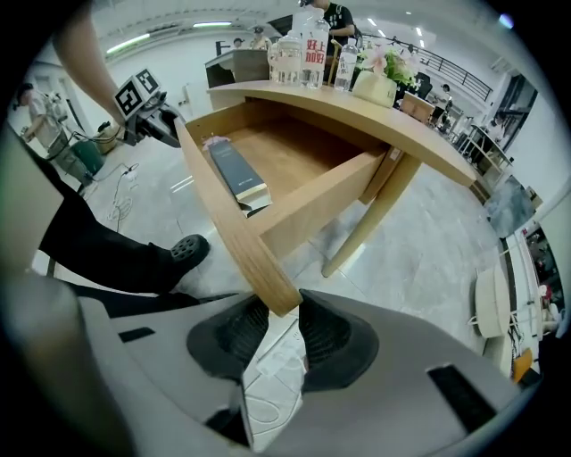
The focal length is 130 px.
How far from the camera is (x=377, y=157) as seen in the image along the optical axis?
138 millimetres

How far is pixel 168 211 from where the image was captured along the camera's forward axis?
23.13 inches

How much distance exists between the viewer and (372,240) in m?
0.54

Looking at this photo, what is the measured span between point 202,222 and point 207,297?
0.33 meters

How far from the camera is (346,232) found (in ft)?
1.82

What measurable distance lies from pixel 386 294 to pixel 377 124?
0.58 m

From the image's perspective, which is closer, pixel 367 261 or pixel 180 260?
pixel 180 260

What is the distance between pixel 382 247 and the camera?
520mm

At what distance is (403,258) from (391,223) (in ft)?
0.62

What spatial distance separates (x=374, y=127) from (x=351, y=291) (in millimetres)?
496

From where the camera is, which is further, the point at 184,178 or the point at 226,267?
the point at 184,178

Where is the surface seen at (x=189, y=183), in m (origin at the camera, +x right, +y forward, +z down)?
(-0.584, 0.691, -0.252)

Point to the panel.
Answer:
[223, 214]

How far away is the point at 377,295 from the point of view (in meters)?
0.42

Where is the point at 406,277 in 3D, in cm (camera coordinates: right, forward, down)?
(52.3, 44.6, 22.7)

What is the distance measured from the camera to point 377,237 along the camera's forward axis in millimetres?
545

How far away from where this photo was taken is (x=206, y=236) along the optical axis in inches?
20.66
